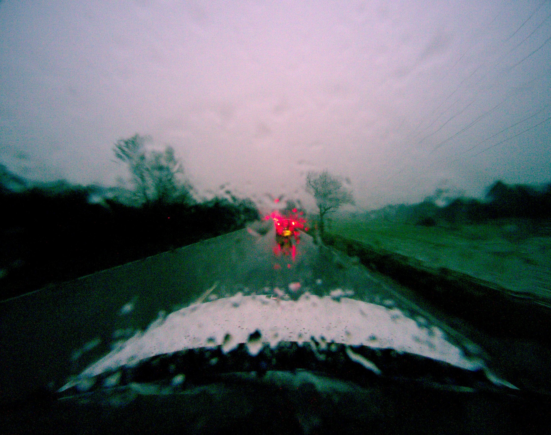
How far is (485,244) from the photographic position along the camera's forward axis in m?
31.0

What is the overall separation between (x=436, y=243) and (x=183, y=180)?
123 ft

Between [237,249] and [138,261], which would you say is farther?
[237,249]

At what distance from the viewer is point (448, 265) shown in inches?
710

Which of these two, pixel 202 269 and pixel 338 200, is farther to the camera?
pixel 338 200

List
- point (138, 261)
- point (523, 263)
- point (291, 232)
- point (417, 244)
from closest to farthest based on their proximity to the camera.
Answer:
point (138, 261) < point (291, 232) < point (523, 263) < point (417, 244)

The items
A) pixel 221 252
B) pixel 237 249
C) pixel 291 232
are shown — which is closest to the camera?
pixel 221 252

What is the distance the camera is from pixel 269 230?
1561 centimetres

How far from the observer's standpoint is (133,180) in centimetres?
2371

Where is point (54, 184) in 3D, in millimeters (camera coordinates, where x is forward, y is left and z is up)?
(10442, 11375, 1587)

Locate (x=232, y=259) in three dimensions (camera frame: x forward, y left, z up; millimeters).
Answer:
(7605, 1732, -1591)

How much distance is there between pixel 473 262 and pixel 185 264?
24264mm

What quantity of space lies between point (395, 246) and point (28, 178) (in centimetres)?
3393

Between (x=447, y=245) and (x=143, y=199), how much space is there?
41.1m

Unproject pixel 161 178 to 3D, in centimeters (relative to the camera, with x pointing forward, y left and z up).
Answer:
(2607, 1486, 470)

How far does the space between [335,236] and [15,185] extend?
1790cm

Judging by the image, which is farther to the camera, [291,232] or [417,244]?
[417,244]

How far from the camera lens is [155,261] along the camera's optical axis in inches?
299

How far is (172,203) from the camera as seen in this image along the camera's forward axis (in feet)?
76.3

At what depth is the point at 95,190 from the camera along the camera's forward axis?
58.9 ft

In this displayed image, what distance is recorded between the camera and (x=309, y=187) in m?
31.4

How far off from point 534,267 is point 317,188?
22224 millimetres

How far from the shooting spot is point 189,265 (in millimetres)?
6746
